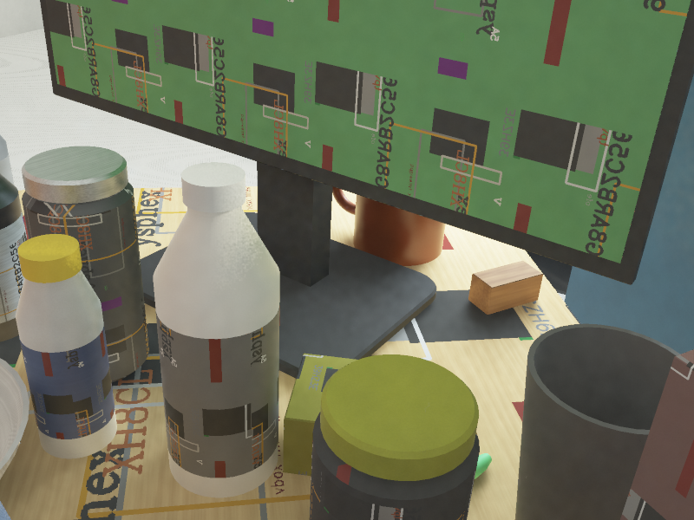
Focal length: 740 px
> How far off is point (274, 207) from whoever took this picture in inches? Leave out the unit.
22.8
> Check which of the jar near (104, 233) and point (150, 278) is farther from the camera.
point (150, 278)
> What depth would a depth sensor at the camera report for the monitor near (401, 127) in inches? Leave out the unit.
18.6
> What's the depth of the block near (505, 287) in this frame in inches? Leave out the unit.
22.9
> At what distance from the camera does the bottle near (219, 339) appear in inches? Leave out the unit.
14.1
